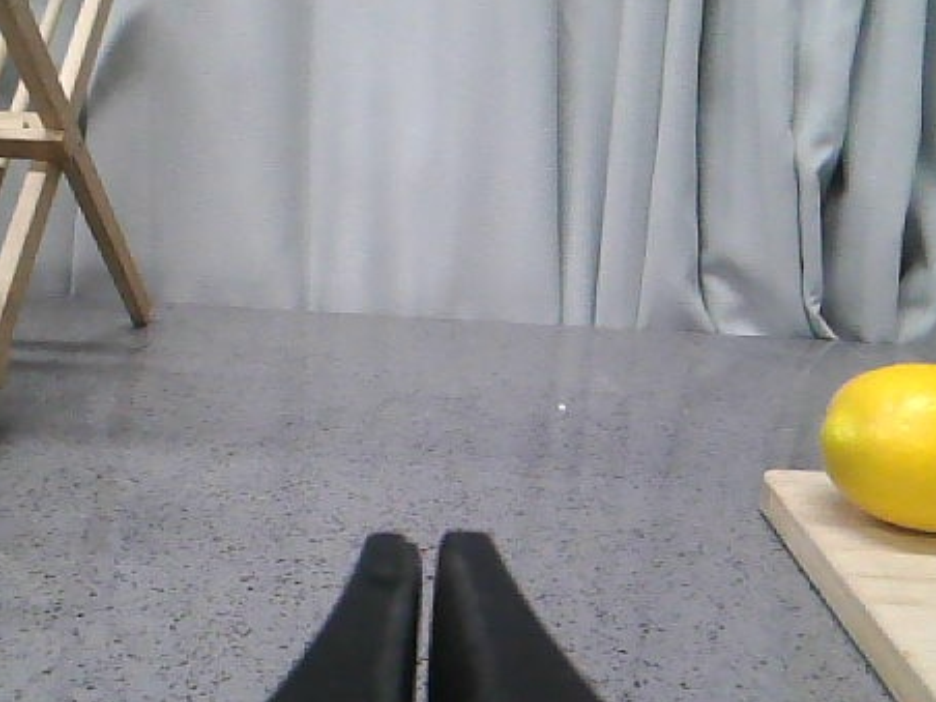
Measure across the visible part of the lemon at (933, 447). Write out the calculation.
Physical size ≈ 6.1 cm
Endpoints: (933, 365), (933, 531)
Size in pixels = 531 - 365 = 166 px
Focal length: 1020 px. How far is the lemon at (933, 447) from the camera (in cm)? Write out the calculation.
Distance = focal length × physical size / size in pixels = 1020 × 6.1 / 166 = 37.5 cm
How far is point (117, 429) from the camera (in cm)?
51.7
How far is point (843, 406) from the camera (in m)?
0.391
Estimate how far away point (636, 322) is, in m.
0.780
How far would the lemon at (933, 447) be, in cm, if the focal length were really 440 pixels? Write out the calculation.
Distance = focal length × physical size / size in pixels = 440 × 6.1 / 166 = 16.2 cm
